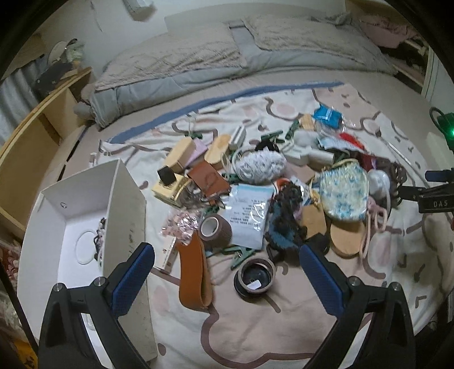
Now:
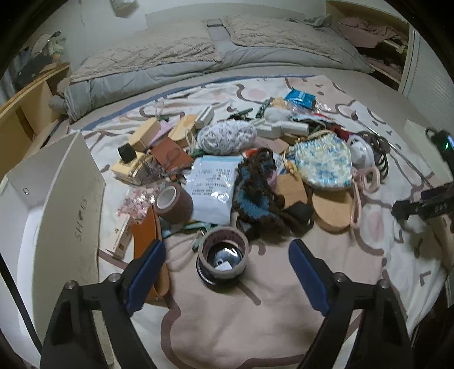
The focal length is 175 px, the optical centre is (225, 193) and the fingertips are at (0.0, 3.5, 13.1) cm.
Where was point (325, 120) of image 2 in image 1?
[349, 148]
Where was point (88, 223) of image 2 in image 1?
[137, 244]
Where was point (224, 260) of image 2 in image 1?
[255, 278]
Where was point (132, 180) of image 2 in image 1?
[173, 202]
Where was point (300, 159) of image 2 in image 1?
[324, 189]
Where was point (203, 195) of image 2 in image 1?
[240, 223]
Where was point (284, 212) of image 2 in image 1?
[306, 241]
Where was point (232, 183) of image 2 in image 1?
[265, 214]
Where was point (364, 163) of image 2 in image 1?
[380, 194]
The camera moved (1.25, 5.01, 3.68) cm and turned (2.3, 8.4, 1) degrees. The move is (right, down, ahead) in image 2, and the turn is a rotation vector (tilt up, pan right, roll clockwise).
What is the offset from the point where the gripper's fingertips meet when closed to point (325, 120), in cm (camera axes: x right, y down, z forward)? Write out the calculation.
Match in image 1: (349, 148)
Lens distortion: too large to triangulate
Depth by eye ≈ 24.0 cm
Right of the camera ≈ 16.8 cm
Down from the camera ≈ -12.3 cm
From the fingertips = (right, down, depth) − fingertips = (16.8, -12.3, 24.0) − (0.0, 3.5, 13.1) = (16.8, -15.8, 10.9) cm
Is that point where the fingertips would close? no
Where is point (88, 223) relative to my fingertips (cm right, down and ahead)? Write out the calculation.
Match in image 1: (137, 244)
Lens distortion: noticeable, but triangulation still works here
With the camera's turn undone = (137, 244) rotated by (-2.3, -8.4, -1) degrees = (102, 259)
Shift in y = 259 − 223 = 36 px
Pixels from centre = 259 − 193 = 66 px
Depth = (focal length × move down − pixels from centre × move ahead) / shift = (175 × 5.01 − 66 × 3.68) / 36 = (876.75 − 242.88) / 36 = 633.87 / 36 = 17.6 cm
Right of the camera ≈ -18.2 cm
Down from the camera ≈ 3.9 cm
From the fingertips = (right, down, depth) − fingertips = (-18.2, 3.9, 17.6) − (0.0, 3.5, 13.1) = (-18.2, 0.4, 4.5) cm
Is that point where the fingertips would close? no
